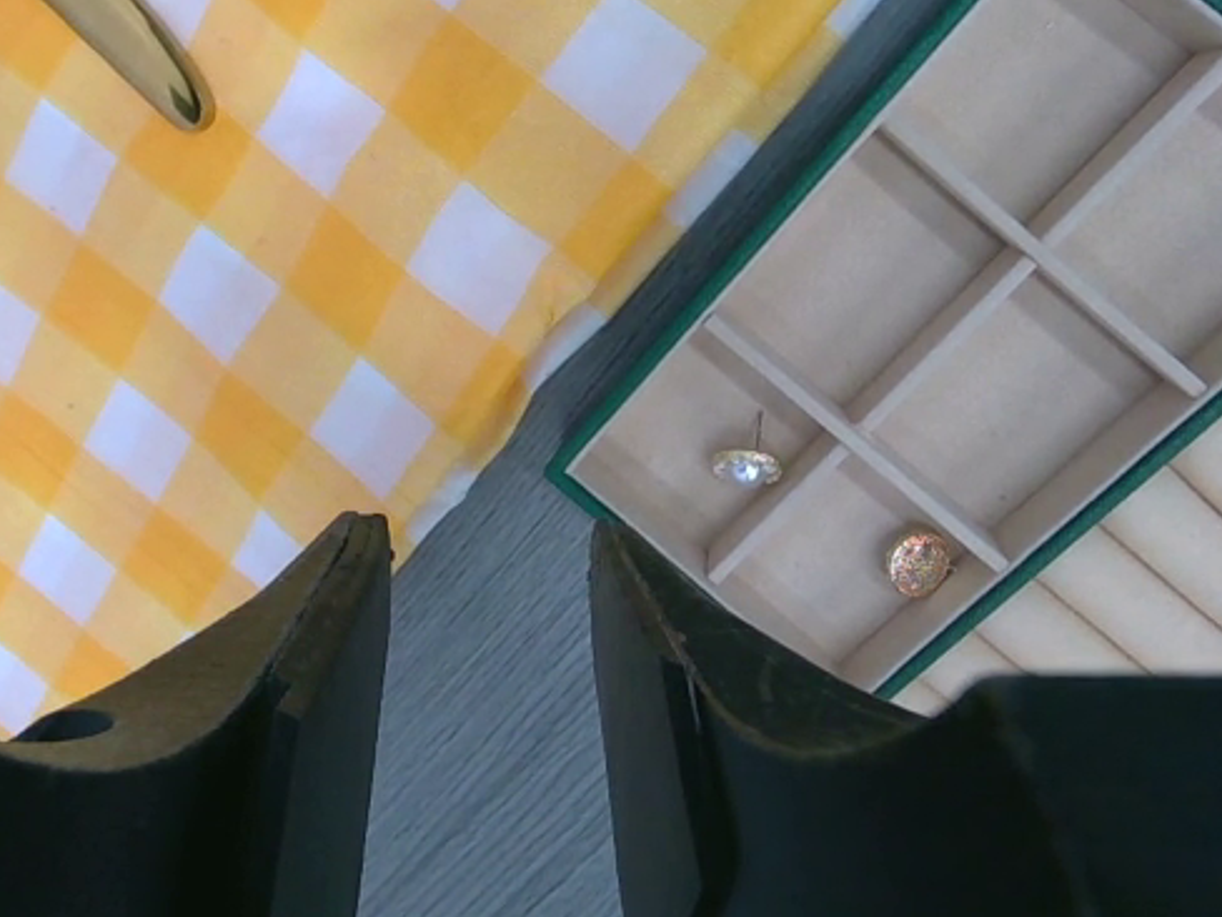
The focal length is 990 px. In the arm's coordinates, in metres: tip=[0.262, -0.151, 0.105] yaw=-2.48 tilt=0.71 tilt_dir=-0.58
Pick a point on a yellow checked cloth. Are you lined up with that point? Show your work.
Yellow checked cloth: at (497, 41)
Spot straight below the gripper: (573, 434)
Gap right in the image ~ -0.019 m
Gap up in the image ~ 0.083 m
Image right, in the arm's axes = (cos(yaw), sin(yaw)) = (cos(-2.48), sin(-2.48)) = (-0.789, -0.614)
Image up, in the arm's axes = (-sin(yaw), cos(yaw)) = (0.614, -0.789)
Move = gap right * image right + gap up * image up = -0.019 * (-0.789, -0.614) + 0.083 * (0.614, -0.789) = (0.066, -0.054) m
New position = tip + move = (0.262, -0.151) + (0.066, -0.054) = (0.328, -0.205) m
Length of the move = sqrt(0.066**2 + (-0.054)**2) = 0.085 m
Lined up (within 0.02 m)? 0.085 >= 0.02, so no
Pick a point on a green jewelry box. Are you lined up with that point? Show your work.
Green jewelry box: at (1037, 266)
Spot straight below the gripper: (573, 434)
Gap right in the image ~ 0.091 m
Gap up in the image ~ 0.038 m
Image right, in the arm's axes = (cos(yaw), sin(yaw)) = (cos(-2.48), sin(-2.48)) = (-0.789, -0.614)
Image up, in the arm's axes = (-sin(yaw), cos(yaw)) = (0.614, -0.789)
Move = gap right * image right + gap up * image up = 0.091 * (-0.789, -0.614) + 0.038 * (0.614, -0.789) = (-0.048, -0.086) m
New position = tip + move = (0.262, -0.151) + (-0.048, -0.086) = (0.214, -0.237) m
Length of the move = sqrt((-0.048)**2 + (-0.086)**2) = 0.098 m
Lined up (within 0.02 m)? 0.098 >= 0.02, so no
